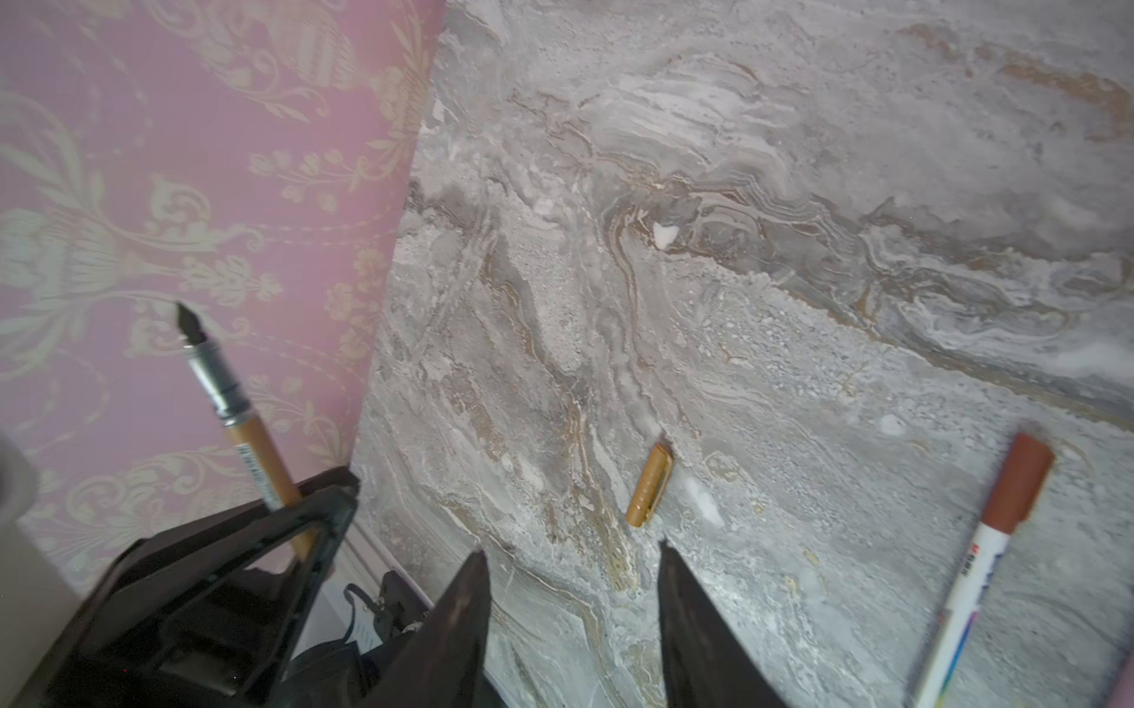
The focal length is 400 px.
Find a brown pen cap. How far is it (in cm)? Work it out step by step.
Position in the image: (1025, 468)
Endpoints: (999, 530), (1037, 440)
Apparent size = sqrt((1037 - 999)^2 + (530 - 440)^2) = 98 px
Physical size ≈ 4.1 cm
Depth = focal length * physical size / apparent size = 400 * 4.1 / 98 = 16.7 cm
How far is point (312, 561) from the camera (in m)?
0.165
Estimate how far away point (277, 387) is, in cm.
52.7
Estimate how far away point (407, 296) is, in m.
0.500
